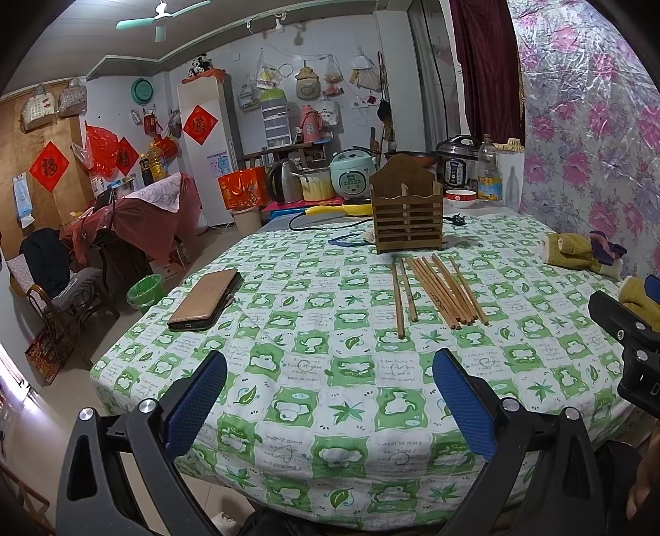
### Quick sanity check: the green-and-white tablecloth at x=350, y=371 more than 49 centimetres out from the camera?
no

### As seen in the photo, which lies farther from the camera: the brown slatted wooden utensil holder at x=408, y=216 or the brown phone case at x=205, y=299? Reply in plain English.
The brown slatted wooden utensil holder lies farther out.

### depth from camera for the surface at x=315, y=147
Reply in plain English.
206.0 centimetres or so.

### please estimate depth for the surface at x=372, y=374
Reply in plain English.
It's roughly 22.6 centimetres from the lens.

### Now determine: the surface at x=519, y=212 or the surface at x=187, y=320, which is farther from the camera? Reply in plain English.
The surface at x=519, y=212 sits farther back.

### Which is closer to the camera if you compare the surface at x=514, y=192 and the surface at x=472, y=439? Reply in plain English.
The surface at x=472, y=439 is the nearer one.

### What's the depth to the surface at x=364, y=463? Reply in plain English.
Approximately 15.7 centimetres.

